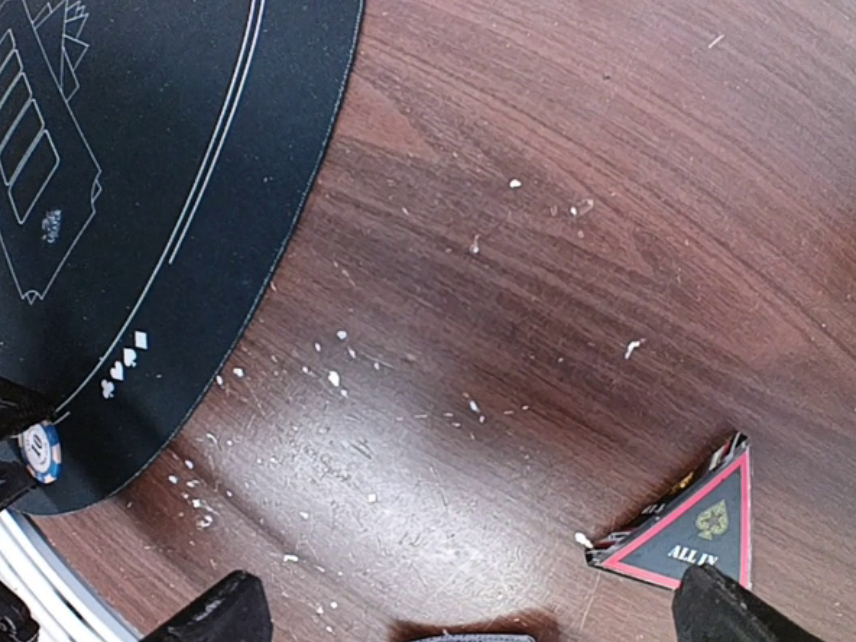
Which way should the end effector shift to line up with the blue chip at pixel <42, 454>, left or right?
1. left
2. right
1. left
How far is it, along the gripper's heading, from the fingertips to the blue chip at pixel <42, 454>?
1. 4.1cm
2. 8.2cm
2. 8.2cm
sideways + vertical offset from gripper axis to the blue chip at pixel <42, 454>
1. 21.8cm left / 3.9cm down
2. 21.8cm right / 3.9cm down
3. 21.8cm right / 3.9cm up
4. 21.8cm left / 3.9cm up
1. 21.8cm left / 3.9cm down
